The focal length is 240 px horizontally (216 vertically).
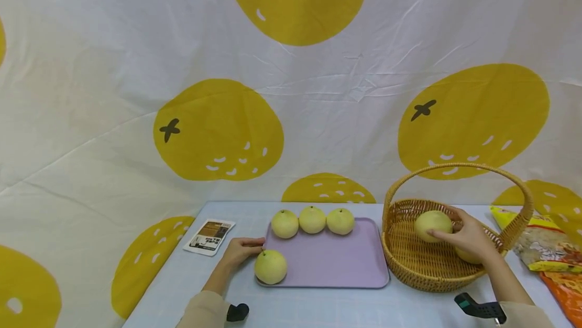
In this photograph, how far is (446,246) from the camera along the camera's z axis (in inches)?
22.61

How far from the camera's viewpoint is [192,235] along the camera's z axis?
705mm

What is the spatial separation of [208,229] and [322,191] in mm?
357

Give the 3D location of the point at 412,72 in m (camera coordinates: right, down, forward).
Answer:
(0.256, -0.214, 0.499)

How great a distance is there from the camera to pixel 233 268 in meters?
0.554

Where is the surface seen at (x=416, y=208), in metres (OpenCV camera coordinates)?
(0.350, 0.136, 0.647)

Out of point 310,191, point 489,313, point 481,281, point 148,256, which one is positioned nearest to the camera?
point 489,313

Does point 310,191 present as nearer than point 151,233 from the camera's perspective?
No

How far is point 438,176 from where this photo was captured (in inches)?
25.34

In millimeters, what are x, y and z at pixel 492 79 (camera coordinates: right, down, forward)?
(432, -202, 496)

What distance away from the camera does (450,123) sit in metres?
0.561

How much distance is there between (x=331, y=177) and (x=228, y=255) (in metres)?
0.357

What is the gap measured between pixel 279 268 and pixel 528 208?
49.8 centimetres

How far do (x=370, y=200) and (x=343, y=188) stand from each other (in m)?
0.099

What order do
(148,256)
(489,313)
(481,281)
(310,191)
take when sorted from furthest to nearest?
(310,191) → (148,256) → (481,281) → (489,313)

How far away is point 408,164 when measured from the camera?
633 mm

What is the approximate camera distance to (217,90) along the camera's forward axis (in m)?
0.585

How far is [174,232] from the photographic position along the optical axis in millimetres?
685

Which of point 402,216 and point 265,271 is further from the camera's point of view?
point 402,216

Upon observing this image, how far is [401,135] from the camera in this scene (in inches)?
23.34

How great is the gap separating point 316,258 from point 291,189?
256 mm

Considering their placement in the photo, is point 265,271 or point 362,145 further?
point 362,145

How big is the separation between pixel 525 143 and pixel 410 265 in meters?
0.451
